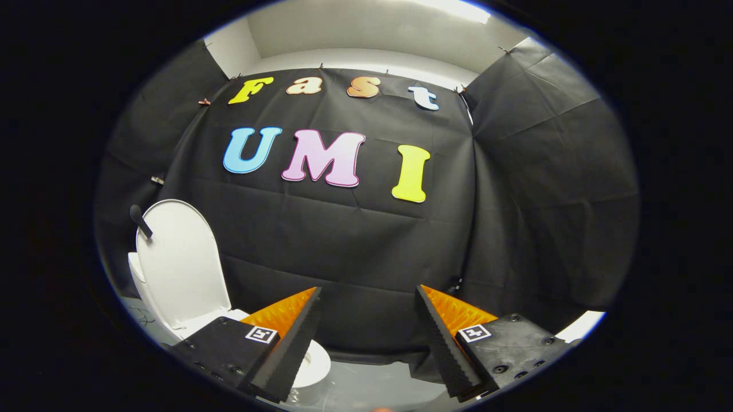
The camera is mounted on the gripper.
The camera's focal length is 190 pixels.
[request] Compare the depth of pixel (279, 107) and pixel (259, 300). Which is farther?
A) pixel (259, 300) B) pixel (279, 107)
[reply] B
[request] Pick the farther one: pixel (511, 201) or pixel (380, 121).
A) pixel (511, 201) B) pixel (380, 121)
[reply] B
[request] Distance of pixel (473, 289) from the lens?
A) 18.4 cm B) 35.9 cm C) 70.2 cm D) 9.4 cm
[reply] C
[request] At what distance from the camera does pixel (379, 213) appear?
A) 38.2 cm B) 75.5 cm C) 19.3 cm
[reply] B
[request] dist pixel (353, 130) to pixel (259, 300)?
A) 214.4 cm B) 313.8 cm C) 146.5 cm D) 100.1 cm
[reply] D
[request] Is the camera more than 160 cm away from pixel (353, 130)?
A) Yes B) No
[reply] B
